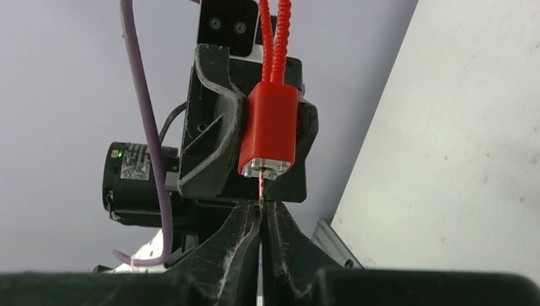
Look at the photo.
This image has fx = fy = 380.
Checking: how far is the spot at column 35, row 45 from my camera right now (millimeters)? No need to be exact. 611 millimeters.
Which of these two is further from the camera: the spot at column 21, row 124, the spot at column 191, row 229? The spot at column 21, row 124.
What's the distance from my viewpoint to the spot at column 86, row 237 (millimeters)? No need to be exact. 737 millimeters.
